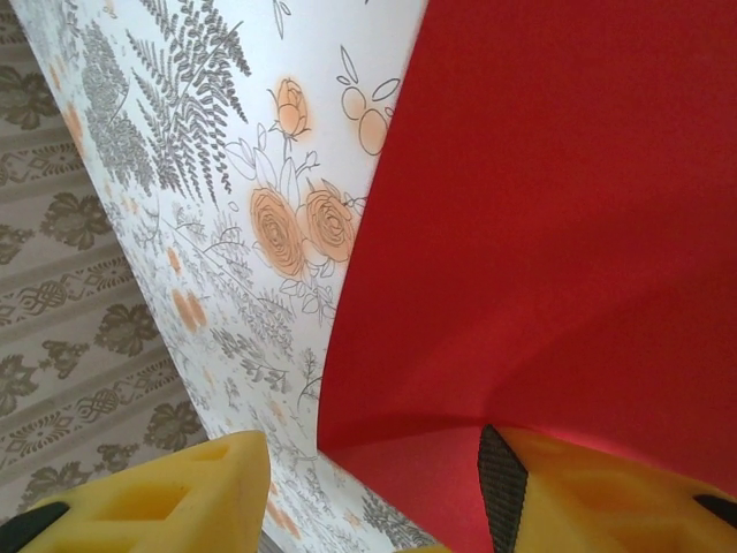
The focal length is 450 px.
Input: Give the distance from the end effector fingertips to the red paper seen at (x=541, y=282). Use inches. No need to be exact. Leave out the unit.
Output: 2
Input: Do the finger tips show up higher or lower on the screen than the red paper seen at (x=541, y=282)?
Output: lower
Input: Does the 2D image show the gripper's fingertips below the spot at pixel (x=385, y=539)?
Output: no
